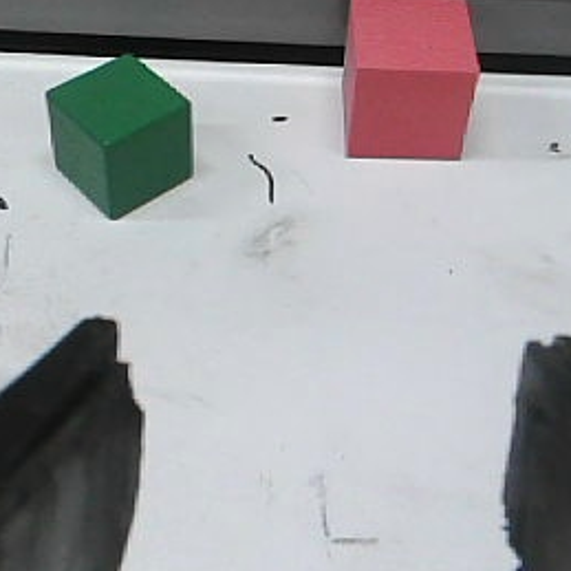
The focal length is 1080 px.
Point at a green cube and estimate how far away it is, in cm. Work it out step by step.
Pixel: (120, 122)
Edge pixels: (60, 167), (183, 98)
Apparent span = √((183 - 60)² + (167 - 98)²) = 141 px
True span ≈ 6.9 cm
Distance = focal length × true span / apparent span = 1080 × 6.9 / 141 = 52.9 cm
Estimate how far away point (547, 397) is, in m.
0.111
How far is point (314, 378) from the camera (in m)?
0.451
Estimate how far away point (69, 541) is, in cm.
9.4
